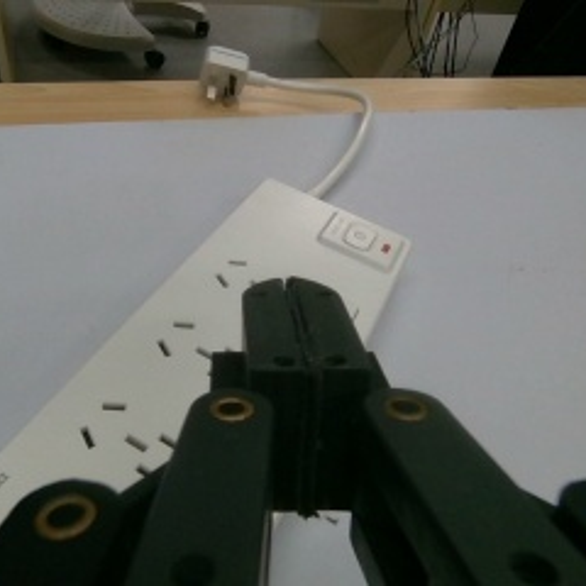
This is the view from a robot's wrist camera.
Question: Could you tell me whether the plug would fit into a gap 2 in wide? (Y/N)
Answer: Y

